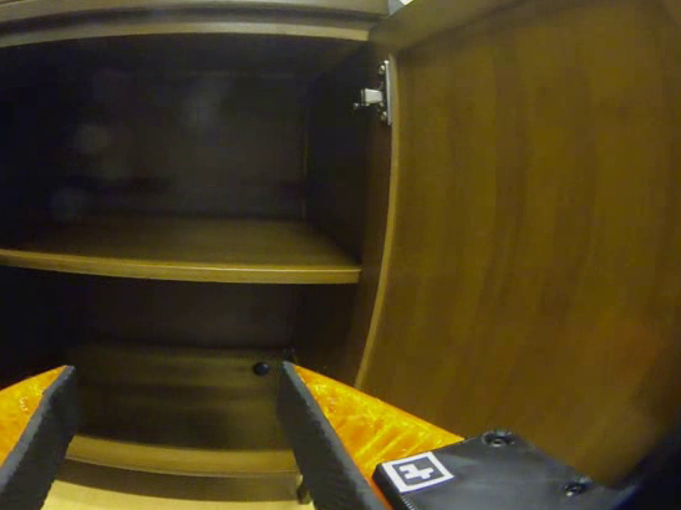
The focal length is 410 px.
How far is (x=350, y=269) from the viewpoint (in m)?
0.324

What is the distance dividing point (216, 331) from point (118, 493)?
1.190 ft

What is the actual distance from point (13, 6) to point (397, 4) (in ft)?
3.038

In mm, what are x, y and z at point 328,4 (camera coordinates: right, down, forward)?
(10, -205, 246)

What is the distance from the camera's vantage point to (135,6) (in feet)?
0.681

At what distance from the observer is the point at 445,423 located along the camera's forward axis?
20.4cm

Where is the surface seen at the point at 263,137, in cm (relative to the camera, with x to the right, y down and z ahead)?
(-11.5, -20.9, 59.5)

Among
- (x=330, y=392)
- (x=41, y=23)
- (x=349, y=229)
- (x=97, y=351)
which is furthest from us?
(x=97, y=351)

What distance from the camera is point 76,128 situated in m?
0.501

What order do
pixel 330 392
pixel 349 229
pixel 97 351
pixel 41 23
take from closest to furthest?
pixel 330 392 < pixel 41 23 < pixel 349 229 < pixel 97 351

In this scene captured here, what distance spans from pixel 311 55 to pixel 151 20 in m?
0.163

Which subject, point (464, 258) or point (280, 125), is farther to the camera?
point (280, 125)

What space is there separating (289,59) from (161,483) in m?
0.619

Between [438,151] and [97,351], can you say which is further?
[97,351]

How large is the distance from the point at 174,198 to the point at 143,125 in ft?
0.476

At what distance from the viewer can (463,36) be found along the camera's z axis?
0.576 feet

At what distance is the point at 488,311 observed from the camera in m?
0.184

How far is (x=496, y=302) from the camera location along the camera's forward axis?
17.9cm

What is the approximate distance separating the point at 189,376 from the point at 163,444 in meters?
0.180

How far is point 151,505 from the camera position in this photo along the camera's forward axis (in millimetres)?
387

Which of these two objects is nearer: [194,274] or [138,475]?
[194,274]

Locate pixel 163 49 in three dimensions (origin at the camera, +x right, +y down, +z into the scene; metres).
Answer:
(-0.144, -0.211, 0.287)

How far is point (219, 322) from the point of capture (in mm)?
672
